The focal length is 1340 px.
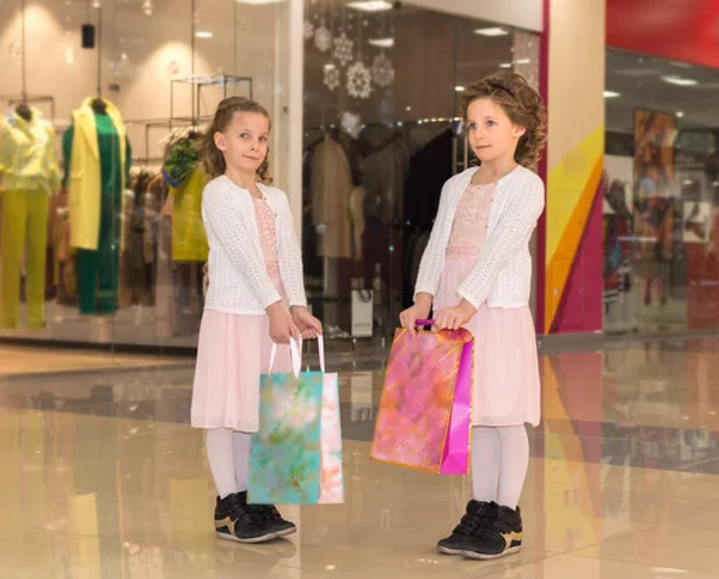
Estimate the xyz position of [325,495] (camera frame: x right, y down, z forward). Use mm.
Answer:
(-87, 520, 3388)

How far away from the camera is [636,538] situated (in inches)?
144

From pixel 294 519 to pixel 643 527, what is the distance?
1008 mm

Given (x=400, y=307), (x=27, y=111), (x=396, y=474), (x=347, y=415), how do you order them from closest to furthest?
(x=396, y=474) < (x=347, y=415) < (x=27, y=111) < (x=400, y=307)

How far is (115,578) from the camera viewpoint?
314 cm

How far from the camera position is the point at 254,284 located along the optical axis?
353 cm

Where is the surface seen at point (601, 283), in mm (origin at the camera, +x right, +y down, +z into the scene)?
(2431, -63, 13464)

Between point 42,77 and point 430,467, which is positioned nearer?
point 430,467

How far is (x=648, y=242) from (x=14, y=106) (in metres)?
7.41

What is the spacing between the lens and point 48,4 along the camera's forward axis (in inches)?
384

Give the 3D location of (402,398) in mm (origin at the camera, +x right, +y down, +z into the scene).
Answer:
(108, 275, 3392)

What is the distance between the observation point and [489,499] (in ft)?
11.6

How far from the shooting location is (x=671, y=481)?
15.3 ft

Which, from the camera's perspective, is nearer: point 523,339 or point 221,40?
point 523,339

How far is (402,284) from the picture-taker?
11486mm

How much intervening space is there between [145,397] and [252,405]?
13.5 ft

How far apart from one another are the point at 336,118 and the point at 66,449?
19.1 ft

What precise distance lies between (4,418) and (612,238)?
28.2 feet

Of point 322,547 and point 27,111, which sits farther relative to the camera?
point 27,111

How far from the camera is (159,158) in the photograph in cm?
1007

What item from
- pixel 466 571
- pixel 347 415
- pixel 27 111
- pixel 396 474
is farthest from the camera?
pixel 27 111

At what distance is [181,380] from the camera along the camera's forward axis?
28.8 feet

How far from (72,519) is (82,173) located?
20.5 feet
